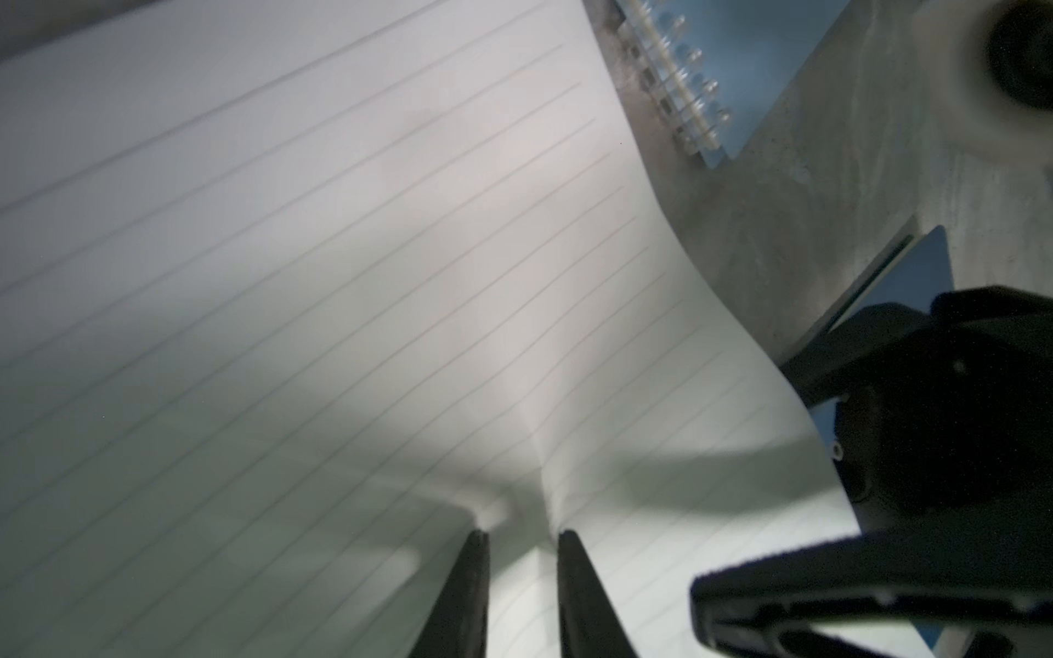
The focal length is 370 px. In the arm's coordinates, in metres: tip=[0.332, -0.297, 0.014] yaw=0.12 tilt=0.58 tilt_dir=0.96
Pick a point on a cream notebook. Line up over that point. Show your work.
Cream notebook: pixel (367, 325)
Spot straight below the gripper: (511, 528)
Offset right in the picture ~ -0.035 m
Offset up in the picture ~ 0.053 m
Picture right, in the arm's axes = (cos(yaw), sin(yaw)) = (cos(0.12), sin(0.12)) = (0.993, 0.120)
Picture up, in the arm's axes = (-sin(yaw), cos(yaw)) = (-0.120, 0.993)
Move = offset right * picture right + offset up * picture up = -0.035 * (0.993, 0.120) + 0.053 * (-0.120, 0.993) = (-0.041, 0.048) m
Target = tip + move = (0.332, -0.297) + (-0.041, 0.048) = (0.291, -0.249) m
Distance to move = sqrt((-0.041)**2 + 0.048**2) = 0.063 m
Already lined up (within 0.02 m)? 0.063 >= 0.02, so no
